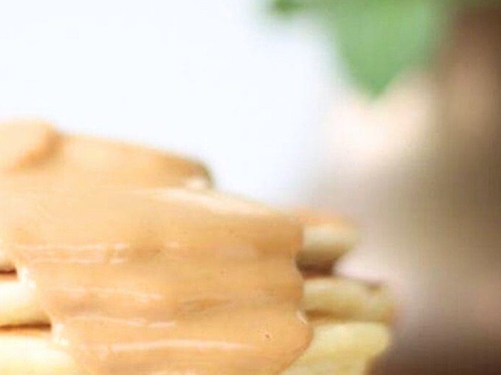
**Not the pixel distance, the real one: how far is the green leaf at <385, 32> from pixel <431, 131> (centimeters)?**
6.0 cm

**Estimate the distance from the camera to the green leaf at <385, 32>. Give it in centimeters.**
50.3 cm

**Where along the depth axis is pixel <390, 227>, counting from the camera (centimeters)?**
56.2 cm

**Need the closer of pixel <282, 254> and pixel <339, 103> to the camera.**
Pixel <282, 254>

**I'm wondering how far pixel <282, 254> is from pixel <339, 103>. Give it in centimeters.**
14.4 cm

